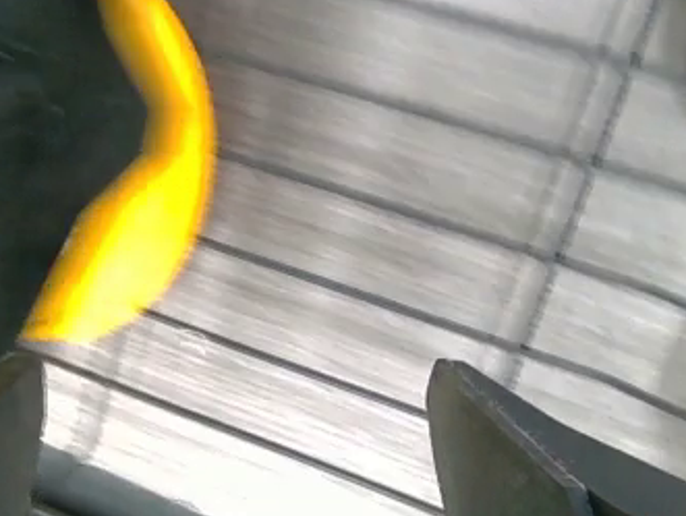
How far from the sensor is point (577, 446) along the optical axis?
103 millimetres

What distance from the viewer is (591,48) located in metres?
0.232

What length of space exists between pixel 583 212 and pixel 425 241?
0.147 ft

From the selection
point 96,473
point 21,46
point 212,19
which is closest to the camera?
point 21,46

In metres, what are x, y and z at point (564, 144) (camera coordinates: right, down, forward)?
(0.062, -0.032, 0.237)

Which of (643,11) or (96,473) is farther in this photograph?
(96,473)

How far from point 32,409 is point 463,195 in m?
0.148

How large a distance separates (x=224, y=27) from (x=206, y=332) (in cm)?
9.8

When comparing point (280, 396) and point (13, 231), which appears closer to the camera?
point (13, 231)

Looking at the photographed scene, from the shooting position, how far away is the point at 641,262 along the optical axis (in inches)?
9.41

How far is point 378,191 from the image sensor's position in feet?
0.818

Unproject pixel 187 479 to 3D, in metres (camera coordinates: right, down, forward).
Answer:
(-0.055, 0.078, 0.278)

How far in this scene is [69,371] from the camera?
0.280m

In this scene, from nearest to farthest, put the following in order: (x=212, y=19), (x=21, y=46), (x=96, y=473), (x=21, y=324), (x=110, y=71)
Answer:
(x=21, y=46), (x=21, y=324), (x=110, y=71), (x=212, y=19), (x=96, y=473)

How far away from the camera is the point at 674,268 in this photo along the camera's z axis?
238 millimetres

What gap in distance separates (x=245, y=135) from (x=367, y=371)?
8.4 centimetres

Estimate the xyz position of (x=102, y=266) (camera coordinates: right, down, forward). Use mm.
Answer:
(-65, 2, 214)

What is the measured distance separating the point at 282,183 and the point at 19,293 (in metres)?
0.153

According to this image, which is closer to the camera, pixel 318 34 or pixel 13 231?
pixel 13 231

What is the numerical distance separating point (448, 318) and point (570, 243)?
41 mm

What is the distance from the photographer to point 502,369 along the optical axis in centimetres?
25.1

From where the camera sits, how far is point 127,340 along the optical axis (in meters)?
0.274

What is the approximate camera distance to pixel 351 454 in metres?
0.265
